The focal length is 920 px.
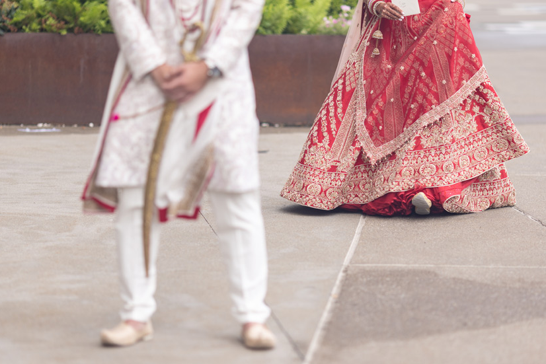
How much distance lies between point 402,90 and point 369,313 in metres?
2.13

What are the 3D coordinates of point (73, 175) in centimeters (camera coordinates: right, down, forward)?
(-149, -5, 685)

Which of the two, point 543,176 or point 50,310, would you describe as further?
point 543,176

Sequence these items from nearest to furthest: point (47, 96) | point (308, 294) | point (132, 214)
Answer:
point (132, 214) < point (308, 294) < point (47, 96)

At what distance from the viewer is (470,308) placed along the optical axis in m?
3.87

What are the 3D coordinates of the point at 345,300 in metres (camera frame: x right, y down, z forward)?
(0.31, 0.51, 3.98)

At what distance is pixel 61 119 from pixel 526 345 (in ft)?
21.4

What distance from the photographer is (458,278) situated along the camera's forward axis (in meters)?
4.29

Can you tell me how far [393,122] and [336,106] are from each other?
376mm

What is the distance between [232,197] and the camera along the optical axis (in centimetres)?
329

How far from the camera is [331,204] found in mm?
5549

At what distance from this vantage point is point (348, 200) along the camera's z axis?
18.4ft

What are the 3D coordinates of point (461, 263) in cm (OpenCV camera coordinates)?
(94, 41, 454)

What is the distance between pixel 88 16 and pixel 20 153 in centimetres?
187

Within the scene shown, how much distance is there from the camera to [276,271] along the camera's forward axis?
4.44m

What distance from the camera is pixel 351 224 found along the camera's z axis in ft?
17.6

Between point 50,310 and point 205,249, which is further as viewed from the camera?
point 205,249

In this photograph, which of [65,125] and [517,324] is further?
[65,125]

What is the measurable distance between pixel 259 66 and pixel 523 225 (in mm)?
4464

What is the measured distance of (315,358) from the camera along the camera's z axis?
10.9 feet

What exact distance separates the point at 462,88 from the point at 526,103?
5341mm

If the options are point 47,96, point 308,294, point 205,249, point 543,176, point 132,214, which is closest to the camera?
point 132,214

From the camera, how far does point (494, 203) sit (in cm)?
569
